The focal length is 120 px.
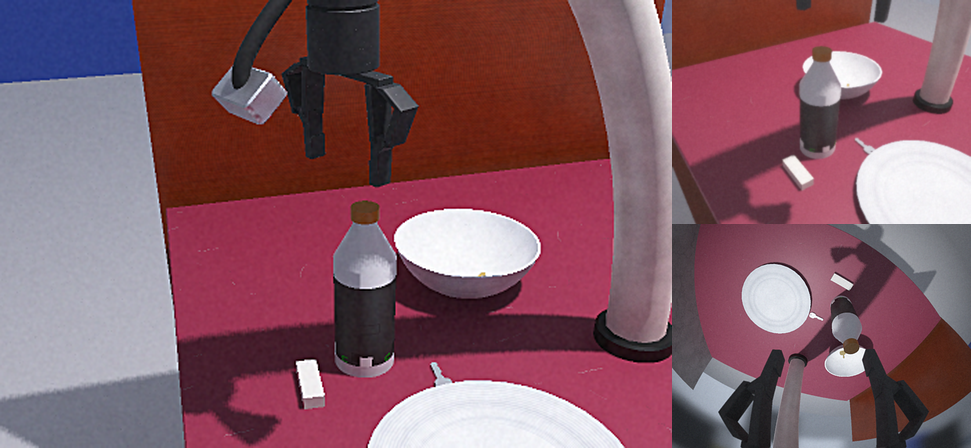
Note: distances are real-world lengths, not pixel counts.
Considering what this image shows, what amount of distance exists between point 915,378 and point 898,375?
0.409 feet

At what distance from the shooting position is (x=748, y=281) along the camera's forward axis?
0.980 ft

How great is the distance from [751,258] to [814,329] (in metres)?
0.331

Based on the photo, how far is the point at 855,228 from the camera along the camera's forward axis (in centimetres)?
71.4

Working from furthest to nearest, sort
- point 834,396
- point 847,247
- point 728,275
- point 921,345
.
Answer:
point 834,396
point 921,345
point 728,275
point 847,247

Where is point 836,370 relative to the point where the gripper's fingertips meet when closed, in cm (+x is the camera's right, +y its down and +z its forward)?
(6.6, 13.7, 39.6)

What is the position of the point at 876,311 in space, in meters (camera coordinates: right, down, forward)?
(0.191, -0.084, 0.368)

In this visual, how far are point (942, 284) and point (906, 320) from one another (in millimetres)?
1531

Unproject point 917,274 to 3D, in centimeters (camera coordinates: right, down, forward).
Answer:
(109.3, -70.0, 89.1)

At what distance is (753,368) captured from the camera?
24.51 inches

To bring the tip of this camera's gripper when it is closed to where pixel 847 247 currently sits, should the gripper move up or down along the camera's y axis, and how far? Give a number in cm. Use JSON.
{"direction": "up", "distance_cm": 25.9}

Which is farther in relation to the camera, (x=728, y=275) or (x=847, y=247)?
(x=728, y=275)

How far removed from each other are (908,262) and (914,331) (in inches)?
39.81

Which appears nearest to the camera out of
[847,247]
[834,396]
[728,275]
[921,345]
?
[847,247]

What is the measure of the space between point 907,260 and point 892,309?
1.069 m

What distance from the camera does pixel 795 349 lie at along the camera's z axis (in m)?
0.492

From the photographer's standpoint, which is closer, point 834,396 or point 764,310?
point 764,310

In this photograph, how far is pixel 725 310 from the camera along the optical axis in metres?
0.374

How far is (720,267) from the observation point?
26.2 centimetres

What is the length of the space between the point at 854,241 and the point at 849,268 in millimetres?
85

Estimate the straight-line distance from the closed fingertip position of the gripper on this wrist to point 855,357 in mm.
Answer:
429

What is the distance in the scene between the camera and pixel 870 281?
30.8 centimetres

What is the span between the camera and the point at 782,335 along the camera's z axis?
0.449m

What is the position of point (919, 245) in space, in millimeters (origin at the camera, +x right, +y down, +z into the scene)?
(1057, -971, 677)

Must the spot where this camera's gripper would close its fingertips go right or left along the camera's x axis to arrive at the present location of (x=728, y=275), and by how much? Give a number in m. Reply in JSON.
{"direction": "left", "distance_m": 0.331}

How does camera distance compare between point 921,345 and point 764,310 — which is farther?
point 921,345

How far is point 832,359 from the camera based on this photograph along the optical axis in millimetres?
500
